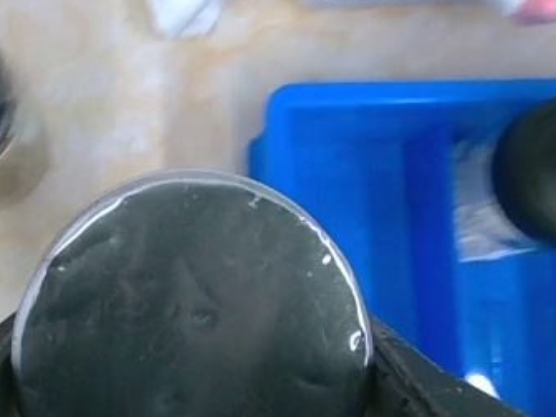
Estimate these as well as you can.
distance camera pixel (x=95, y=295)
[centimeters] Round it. 11 cm
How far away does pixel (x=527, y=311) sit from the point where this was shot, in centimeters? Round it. 41 cm
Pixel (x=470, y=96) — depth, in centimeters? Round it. 33 cm
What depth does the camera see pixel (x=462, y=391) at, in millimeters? 102 mm
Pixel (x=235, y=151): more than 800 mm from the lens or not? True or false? false
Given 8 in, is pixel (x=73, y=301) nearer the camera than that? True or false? true
